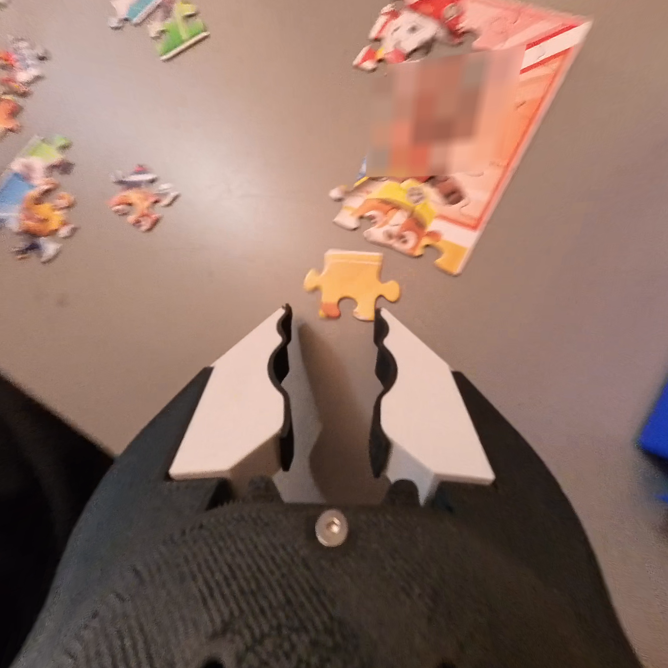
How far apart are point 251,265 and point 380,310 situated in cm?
9.0

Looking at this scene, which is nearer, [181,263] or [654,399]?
[654,399]

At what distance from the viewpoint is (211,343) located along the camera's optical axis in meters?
0.169

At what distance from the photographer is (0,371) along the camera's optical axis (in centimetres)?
19.3

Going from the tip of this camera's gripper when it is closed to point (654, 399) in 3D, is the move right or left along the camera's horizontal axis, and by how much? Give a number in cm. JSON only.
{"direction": "right", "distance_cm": 15.0}

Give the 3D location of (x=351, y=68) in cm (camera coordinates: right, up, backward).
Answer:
(1.1, 16.9, -17.8)

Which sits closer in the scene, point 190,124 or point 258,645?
point 258,645

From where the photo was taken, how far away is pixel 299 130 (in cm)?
17.8

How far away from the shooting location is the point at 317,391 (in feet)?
0.512

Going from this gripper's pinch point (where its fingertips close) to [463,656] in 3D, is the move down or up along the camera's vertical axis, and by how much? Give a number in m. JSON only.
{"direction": "down", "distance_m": 0.057}

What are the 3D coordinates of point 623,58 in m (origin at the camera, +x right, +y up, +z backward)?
(0.159, 0.151, -0.154)

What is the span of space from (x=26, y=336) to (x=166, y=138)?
164 millimetres

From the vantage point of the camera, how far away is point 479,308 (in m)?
0.149

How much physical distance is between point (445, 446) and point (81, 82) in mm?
337

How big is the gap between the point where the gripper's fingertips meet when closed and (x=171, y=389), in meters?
0.110

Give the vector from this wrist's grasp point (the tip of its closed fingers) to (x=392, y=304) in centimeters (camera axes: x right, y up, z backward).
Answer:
(3.3, 0.2, -0.4)

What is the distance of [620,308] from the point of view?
0.453 ft

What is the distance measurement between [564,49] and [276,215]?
189 mm

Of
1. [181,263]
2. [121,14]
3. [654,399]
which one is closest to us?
[654,399]

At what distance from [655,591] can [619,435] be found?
65 mm

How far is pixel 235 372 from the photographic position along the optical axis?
0.296 feet

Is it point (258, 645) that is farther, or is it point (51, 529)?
point (51, 529)

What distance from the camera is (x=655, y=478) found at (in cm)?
12.7

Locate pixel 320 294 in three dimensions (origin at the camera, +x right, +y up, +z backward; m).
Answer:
(-0.008, 0.023, -0.163)

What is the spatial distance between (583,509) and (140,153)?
0.330 metres

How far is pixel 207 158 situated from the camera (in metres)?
0.186

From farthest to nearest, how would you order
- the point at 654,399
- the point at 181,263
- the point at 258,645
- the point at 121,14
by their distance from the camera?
the point at 121,14
the point at 181,263
the point at 654,399
the point at 258,645
